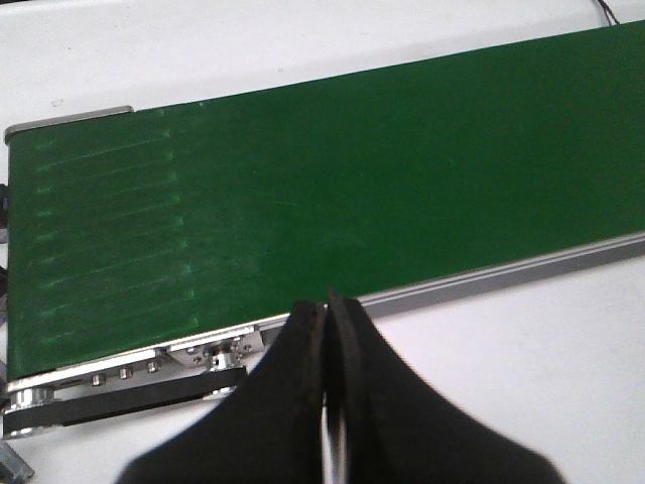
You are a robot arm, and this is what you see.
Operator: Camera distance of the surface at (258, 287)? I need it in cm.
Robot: 27.5 cm.
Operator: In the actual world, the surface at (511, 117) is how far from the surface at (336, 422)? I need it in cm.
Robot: 27.4 cm.
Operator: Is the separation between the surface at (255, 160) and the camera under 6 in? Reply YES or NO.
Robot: NO.
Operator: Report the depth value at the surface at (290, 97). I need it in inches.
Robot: 12.7 in.
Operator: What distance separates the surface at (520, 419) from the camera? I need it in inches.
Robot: 12.5 in.
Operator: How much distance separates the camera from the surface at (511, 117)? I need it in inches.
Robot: 12.7 in.
